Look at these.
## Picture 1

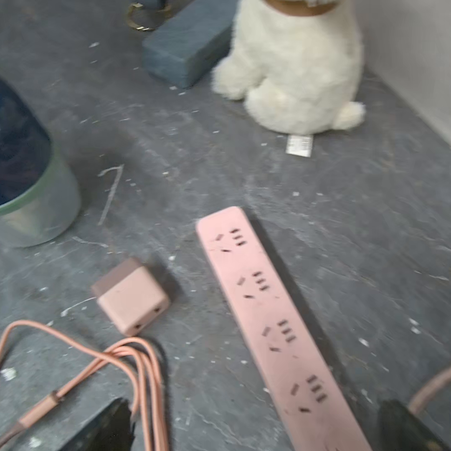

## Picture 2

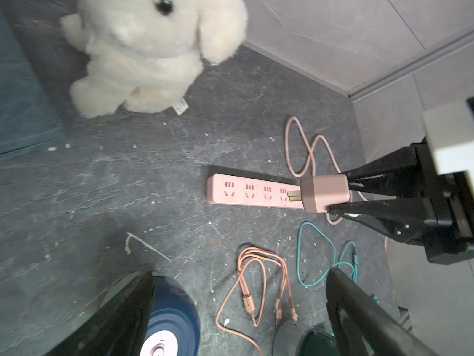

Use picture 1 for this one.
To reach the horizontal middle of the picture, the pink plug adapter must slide right.
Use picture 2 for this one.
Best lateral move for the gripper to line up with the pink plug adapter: right.
